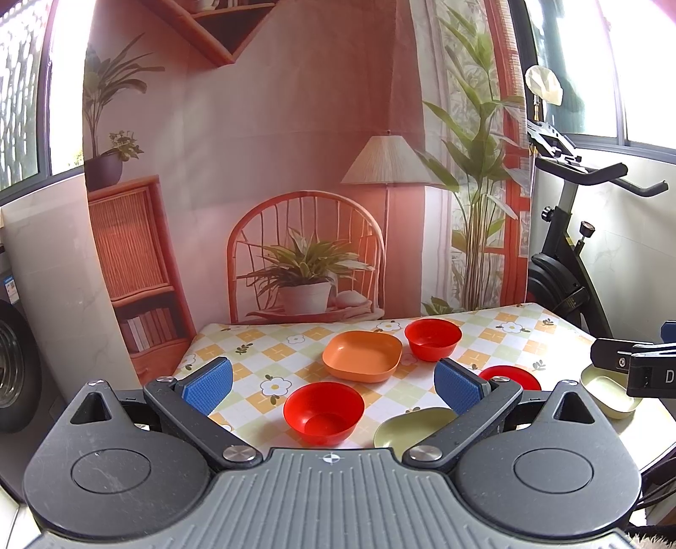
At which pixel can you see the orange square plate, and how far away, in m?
[362, 354], 0.634 m

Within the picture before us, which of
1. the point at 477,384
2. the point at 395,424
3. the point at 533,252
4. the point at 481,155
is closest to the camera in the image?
the point at 477,384

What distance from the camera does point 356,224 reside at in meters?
0.789

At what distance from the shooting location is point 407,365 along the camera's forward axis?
23.33 inches

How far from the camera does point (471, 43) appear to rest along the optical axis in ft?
2.110

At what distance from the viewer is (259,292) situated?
82.7 cm

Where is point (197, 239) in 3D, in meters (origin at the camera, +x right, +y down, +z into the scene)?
(-0.326, -0.113, 0.717)

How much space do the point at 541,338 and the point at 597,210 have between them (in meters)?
0.734

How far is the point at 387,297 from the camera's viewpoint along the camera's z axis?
2.948 ft

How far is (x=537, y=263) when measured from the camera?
3.130 ft

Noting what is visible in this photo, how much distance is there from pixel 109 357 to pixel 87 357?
122mm

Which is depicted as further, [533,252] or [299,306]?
[533,252]

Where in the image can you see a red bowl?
[433,339]

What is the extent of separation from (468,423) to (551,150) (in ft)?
3.387

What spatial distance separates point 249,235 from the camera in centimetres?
74.2

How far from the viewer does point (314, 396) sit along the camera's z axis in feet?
1.569

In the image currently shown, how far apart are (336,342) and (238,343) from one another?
23.4cm

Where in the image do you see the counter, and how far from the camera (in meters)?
(477, 359), 0.584 meters

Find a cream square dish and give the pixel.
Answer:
(611,390)

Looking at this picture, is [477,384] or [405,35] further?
[405,35]

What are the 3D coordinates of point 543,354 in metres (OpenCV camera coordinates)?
(0.458, 0.149, 0.558)
